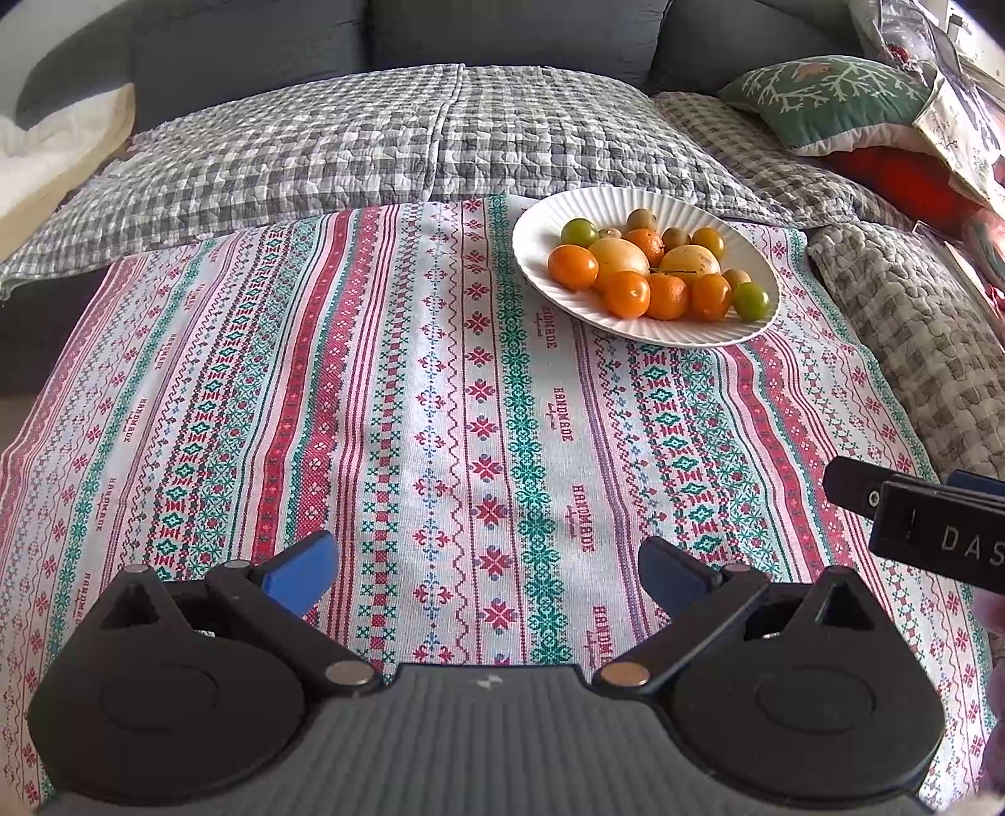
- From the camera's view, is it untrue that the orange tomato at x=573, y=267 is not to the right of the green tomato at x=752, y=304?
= no
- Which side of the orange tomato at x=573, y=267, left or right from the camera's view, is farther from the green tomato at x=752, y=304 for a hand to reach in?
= left
